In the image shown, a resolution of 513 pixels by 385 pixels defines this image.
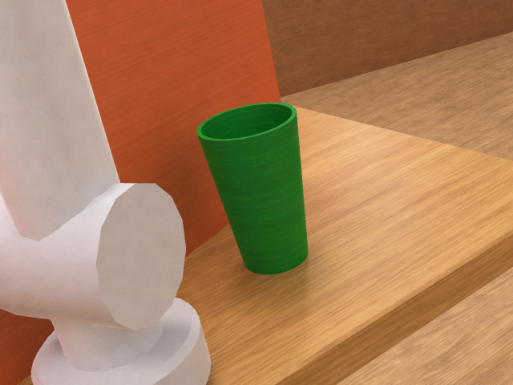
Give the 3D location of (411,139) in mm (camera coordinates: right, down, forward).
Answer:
(146, -50, 637)

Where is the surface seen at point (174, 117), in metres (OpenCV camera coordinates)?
(-0.060, -0.055, 0.494)

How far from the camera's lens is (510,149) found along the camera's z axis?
2.269m

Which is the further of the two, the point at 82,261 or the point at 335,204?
the point at 335,204

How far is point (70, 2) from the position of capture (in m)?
0.415

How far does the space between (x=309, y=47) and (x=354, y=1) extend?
0.310 metres

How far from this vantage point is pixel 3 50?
285 millimetres

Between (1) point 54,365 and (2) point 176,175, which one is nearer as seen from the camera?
(1) point 54,365

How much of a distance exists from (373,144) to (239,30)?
0.185 m

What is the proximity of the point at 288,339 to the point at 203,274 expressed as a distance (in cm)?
10.9

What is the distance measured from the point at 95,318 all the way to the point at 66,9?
14.5 cm

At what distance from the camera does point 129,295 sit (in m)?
0.326

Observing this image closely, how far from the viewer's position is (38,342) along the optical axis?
1.396ft

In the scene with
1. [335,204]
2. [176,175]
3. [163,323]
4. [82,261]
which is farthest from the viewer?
[335,204]

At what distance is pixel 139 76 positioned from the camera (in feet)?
1.524

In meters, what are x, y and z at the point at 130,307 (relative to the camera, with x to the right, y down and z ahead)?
(-0.061, 0.056, 0.327)

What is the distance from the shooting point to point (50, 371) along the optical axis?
0.362m

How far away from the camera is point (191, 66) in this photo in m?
0.502

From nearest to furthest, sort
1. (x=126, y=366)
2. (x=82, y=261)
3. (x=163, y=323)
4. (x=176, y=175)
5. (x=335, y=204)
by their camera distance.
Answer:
(x=82, y=261)
(x=126, y=366)
(x=163, y=323)
(x=176, y=175)
(x=335, y=204)

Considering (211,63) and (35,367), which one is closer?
(35,367)

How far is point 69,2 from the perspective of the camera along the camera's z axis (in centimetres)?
41.4

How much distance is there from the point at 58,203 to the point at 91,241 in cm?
2.5
